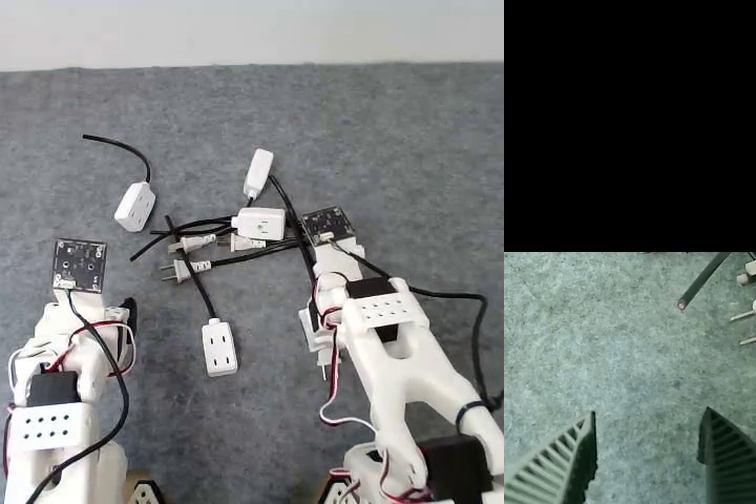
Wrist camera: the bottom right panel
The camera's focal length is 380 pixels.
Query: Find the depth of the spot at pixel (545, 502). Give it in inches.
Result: About 3.3 inches
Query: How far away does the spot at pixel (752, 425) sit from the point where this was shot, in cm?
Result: About 14.9 centimeters
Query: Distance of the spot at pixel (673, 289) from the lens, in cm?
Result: About 16.0 centimeters
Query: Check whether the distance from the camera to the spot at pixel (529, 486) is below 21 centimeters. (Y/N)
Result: Y
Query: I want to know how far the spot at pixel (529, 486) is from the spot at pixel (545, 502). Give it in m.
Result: About 0.006 meters
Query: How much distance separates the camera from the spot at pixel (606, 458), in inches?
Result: About 5.9 inches
